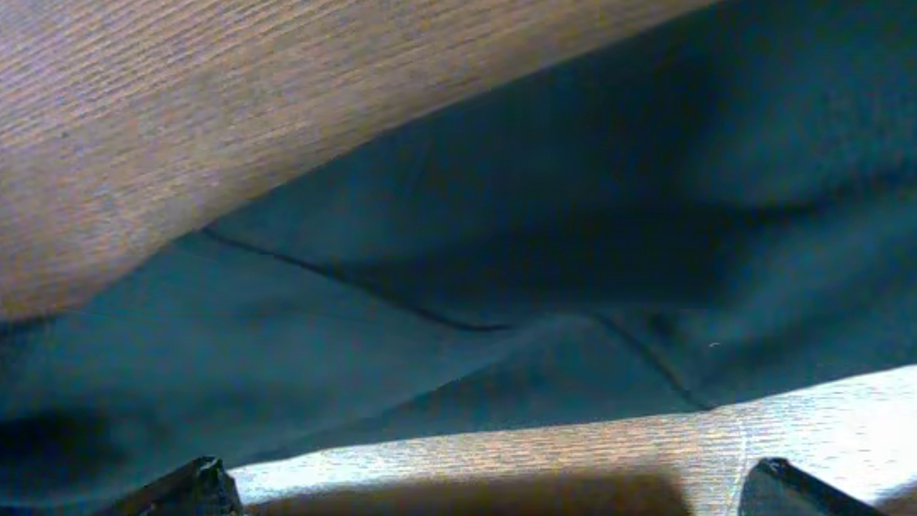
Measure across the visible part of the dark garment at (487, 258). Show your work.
Actual size ≈ 9.1 cm
Opposite edges: (457, 107), (521, 425)
Size in the image = √((521 - 457)² + (425 - 107)²) = 324 px
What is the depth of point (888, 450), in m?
0.133
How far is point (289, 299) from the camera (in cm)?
17.4
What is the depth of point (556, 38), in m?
0.136
